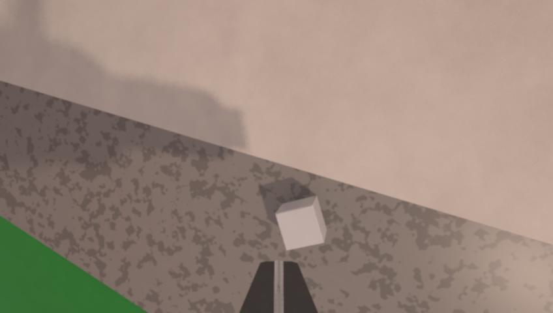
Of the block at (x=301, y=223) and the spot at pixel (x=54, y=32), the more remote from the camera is the spot at pixel (x=54, y=32).
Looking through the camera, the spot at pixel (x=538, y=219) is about 16.4 centimeters away.
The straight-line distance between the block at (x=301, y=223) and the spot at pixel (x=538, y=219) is 12.3 centimeters.
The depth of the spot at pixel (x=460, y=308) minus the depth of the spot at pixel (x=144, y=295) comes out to -4.8 centimeters.
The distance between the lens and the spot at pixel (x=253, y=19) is 18.6 centimeters.
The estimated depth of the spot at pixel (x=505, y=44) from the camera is 15.8 centimeters.
